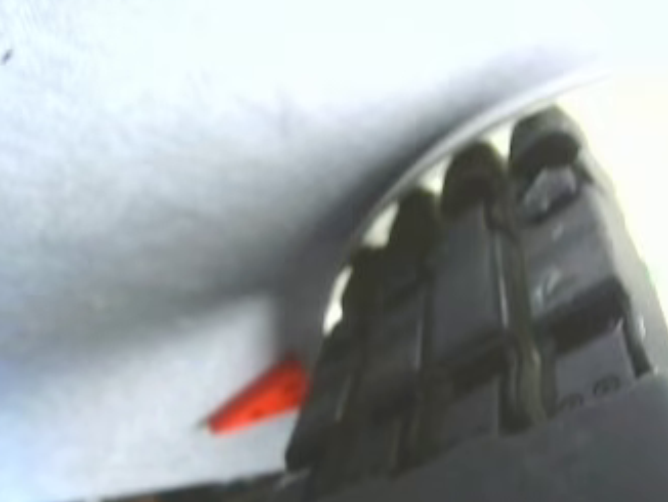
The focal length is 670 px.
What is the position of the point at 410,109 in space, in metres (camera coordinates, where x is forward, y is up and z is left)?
(0.165, 0.032, -0.018)

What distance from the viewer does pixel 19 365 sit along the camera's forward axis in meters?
0.178

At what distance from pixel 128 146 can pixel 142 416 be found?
0.460ft

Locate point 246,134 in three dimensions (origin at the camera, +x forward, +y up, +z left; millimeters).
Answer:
(147, 24, 18)

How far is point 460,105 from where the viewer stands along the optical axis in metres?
0.173

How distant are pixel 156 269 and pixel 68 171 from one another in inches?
1.73

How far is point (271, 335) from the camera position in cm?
23.6

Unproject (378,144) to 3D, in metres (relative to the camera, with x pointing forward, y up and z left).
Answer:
(0.171, 0.025, -0.011)

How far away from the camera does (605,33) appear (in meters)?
0.174

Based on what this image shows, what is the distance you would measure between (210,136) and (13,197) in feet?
0.129

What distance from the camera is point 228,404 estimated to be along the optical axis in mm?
271

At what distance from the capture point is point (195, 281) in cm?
18.4

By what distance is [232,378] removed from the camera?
0.827 ft

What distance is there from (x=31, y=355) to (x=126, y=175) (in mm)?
68

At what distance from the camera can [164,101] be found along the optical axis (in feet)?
0.425

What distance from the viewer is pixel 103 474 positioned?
27.4 centimetres
